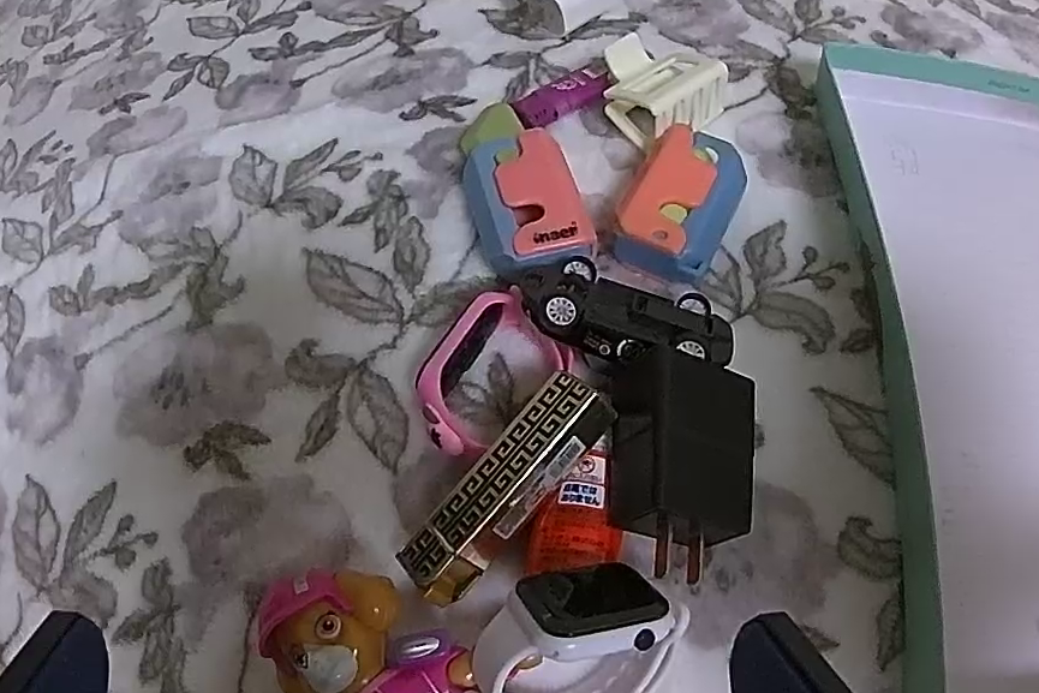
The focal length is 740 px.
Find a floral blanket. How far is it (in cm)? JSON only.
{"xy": [94, 333], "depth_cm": 31.9}
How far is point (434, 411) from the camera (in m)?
0.24
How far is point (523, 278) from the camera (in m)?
0.25
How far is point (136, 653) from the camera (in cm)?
24.2
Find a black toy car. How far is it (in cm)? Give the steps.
Pixel: (601, 316)
Edges: (517, 288), (732, 353)
Size in the image = sqrt((732 - 517)^2 + (353 - 288)^2) = 225 px
Actual size ≈ 7.6 cm
Depth = focal length * actual size / size in the image = 740 * 7.6 / 225 = 25.0 cm
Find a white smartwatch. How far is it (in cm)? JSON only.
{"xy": [601, 614], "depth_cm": 17.4}
